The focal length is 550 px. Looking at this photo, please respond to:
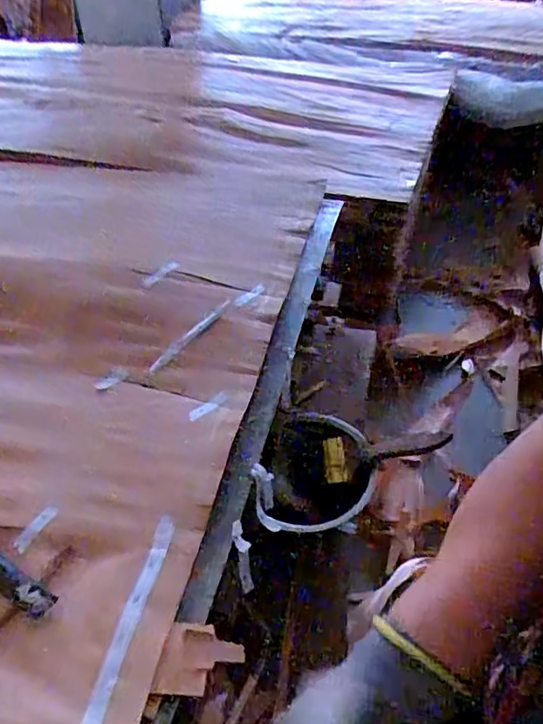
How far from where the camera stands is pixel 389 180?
1.869 m

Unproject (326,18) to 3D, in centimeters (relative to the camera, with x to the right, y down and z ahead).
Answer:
(24.7, -154.7, 249.6)

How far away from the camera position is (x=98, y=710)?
396mm

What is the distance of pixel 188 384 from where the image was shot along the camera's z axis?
653mm

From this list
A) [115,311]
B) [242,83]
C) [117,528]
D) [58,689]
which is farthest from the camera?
[242,83]

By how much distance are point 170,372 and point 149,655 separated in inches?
12.58

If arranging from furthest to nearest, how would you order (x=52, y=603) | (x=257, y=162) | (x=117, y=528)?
(x=257, y=162) → (x=117, y=528) → (x=52, y=603)

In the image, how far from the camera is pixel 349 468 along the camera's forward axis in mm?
679

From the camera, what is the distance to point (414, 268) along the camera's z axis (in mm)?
2126

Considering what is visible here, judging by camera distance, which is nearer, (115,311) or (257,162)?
(115,311)

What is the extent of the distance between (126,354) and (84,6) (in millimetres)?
2348

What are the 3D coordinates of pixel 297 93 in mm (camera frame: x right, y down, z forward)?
(101, -1033, 2136)

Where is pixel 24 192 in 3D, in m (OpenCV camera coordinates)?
(-0.453, -0.310, 1.018)

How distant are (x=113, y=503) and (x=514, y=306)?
182.5cm

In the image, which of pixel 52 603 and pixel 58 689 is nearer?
pixel 58 689

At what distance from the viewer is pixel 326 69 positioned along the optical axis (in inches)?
91.04

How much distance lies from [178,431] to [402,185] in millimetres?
1538

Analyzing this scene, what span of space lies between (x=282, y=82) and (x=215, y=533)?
6.689 feet

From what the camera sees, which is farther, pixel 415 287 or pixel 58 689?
pixel 415 287

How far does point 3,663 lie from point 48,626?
1.48 inches

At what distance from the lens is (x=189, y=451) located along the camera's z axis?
57.9 cm

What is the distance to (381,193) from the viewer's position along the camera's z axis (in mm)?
1850

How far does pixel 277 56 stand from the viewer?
2267 mm
